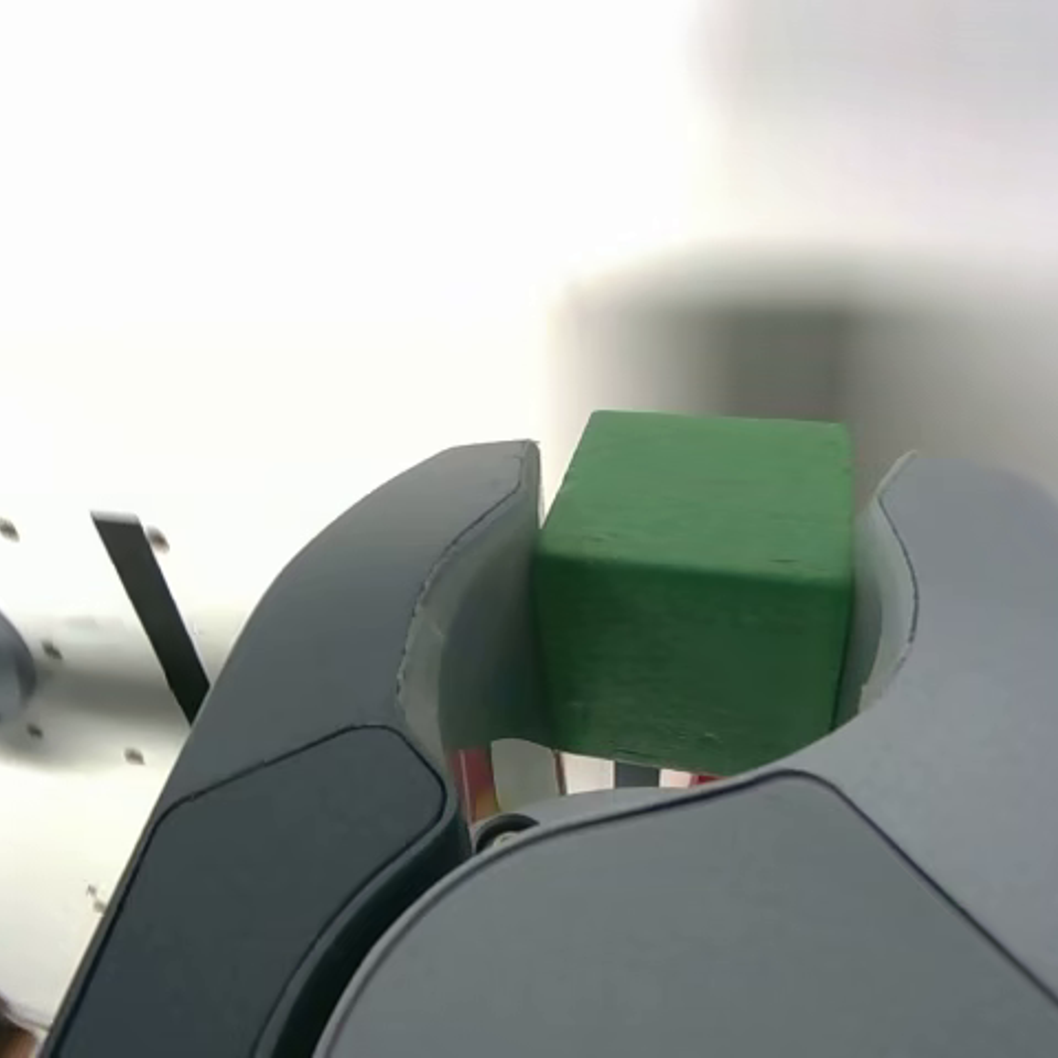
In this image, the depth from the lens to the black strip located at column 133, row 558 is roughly 32.3 centimeters.
